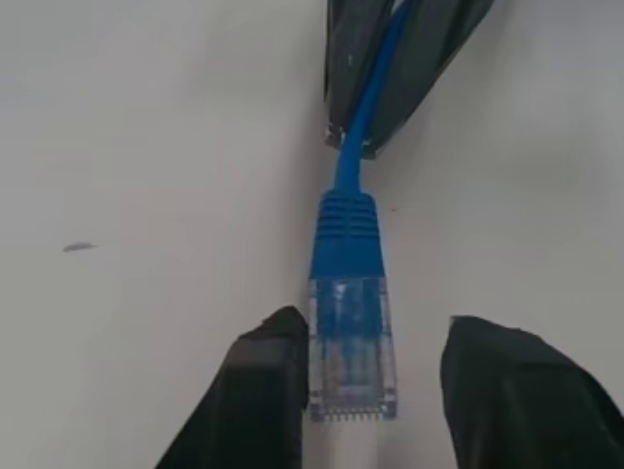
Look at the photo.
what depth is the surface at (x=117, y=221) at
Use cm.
~18.3 centimetres.

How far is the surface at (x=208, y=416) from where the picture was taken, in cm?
~7.4 centimetres.

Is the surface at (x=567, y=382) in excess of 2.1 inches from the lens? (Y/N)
Y.

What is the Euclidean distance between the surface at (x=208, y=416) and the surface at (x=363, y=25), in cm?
~7.6 centimetres.

